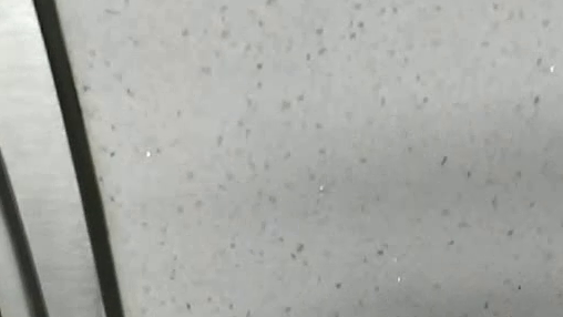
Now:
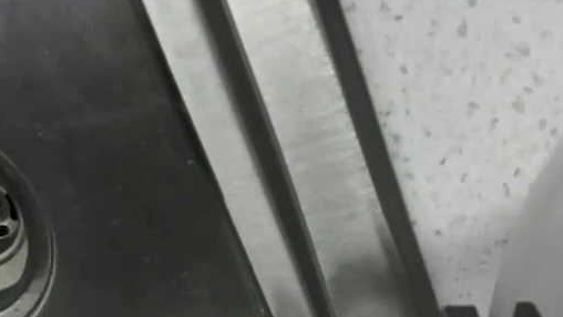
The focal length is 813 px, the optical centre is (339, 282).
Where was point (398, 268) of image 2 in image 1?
out of view
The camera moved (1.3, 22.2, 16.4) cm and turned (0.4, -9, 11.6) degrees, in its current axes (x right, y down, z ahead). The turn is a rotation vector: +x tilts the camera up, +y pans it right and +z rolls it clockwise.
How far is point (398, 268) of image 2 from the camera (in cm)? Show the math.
In image 1: out of view, so can't triangulate
Depth ≈ 23.9 cm
